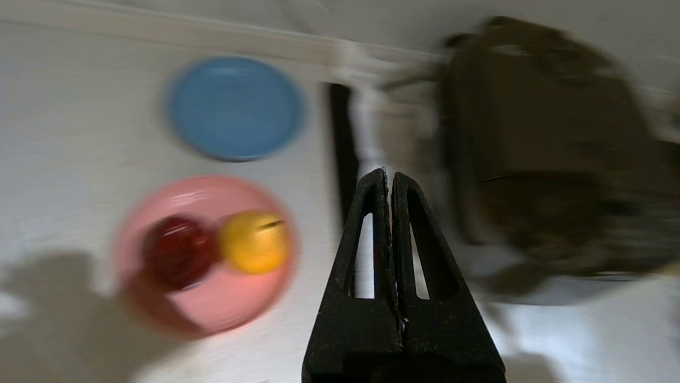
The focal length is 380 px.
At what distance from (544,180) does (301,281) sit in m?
0.288

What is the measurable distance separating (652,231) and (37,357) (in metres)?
0.604

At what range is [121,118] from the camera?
513mm

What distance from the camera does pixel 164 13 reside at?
58.9cm

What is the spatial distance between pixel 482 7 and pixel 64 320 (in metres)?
0.721

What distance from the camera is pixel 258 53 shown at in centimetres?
65.0

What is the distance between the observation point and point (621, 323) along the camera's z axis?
52.4cm

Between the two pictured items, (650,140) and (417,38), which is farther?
(417,38)

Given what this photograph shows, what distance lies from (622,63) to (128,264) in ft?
3.114

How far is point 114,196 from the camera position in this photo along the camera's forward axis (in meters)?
0.451

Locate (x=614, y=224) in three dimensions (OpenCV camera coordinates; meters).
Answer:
(0.271, 0.033, 0.364)

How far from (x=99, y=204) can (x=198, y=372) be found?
22.5 cm

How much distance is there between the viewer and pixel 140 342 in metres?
0.375

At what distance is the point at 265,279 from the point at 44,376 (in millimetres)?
216

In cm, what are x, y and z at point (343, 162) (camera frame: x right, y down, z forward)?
(0.5, -4.2, 56.7)

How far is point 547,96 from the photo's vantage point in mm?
430

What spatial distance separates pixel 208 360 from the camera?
0.382 m

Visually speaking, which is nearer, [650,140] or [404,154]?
[650,140]

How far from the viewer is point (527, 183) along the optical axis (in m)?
0.370

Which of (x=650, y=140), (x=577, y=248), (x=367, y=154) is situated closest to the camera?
(x=577, y=248)

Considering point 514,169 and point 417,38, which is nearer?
point 514,169

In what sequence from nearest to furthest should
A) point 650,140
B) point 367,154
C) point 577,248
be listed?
point 577,248 < point 650,140 < point 367,154

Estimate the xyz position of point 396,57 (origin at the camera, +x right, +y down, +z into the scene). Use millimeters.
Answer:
(102, -240, 685)
